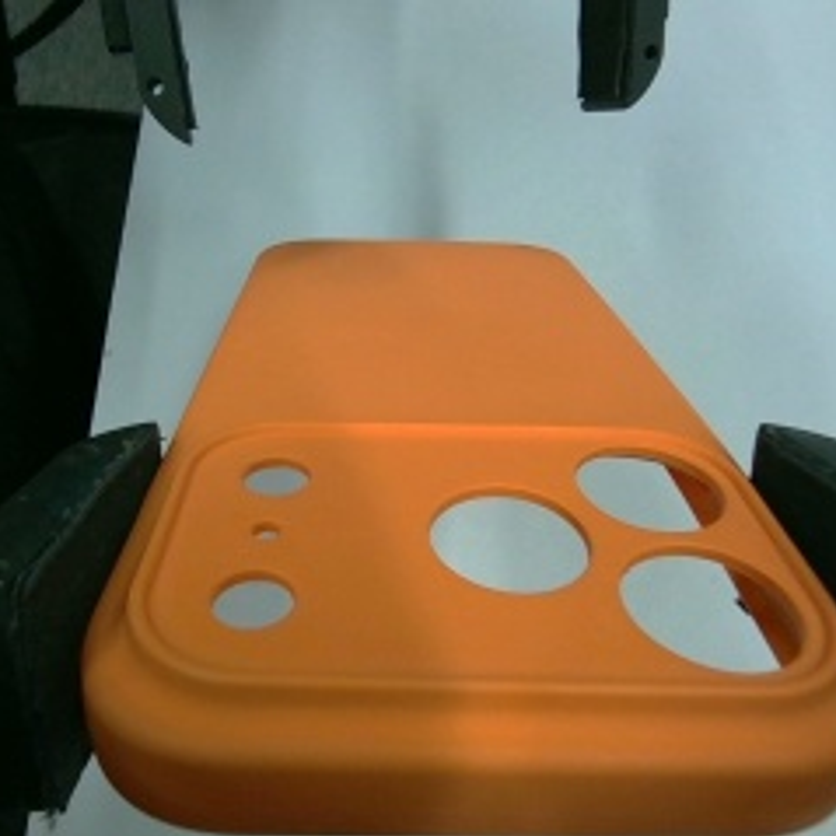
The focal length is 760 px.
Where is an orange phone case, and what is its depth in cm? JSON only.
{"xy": [431, 704], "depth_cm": 6.1}
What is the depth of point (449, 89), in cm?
29.5
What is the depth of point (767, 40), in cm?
32.4
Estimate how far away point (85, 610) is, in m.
0.069
